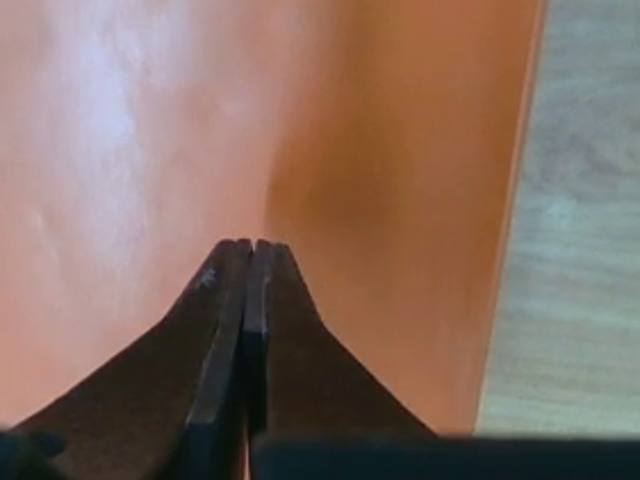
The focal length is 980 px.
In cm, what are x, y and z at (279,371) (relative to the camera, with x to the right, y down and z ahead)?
(-0.4, 1.2, 9.4)

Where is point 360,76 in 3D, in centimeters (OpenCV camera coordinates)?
(0.7, -2.9, 17.0)

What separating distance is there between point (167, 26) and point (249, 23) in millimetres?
14

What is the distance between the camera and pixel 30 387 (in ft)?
0.625

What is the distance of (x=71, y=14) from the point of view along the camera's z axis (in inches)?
6.61

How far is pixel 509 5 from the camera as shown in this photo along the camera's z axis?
0.547 feet

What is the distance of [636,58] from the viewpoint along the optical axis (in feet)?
0.728

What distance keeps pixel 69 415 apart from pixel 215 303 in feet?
0.109

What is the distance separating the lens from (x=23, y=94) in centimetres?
17.2

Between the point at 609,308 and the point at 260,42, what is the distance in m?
0.124

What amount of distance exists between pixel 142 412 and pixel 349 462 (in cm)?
5.2

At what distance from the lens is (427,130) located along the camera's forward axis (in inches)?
6.83

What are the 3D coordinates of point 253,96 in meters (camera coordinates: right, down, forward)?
(-0.012, -0.025, 0.170)

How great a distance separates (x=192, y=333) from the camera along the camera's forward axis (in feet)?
0.344

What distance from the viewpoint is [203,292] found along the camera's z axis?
0.120 meters

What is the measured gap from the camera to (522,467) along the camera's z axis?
1.36 inches
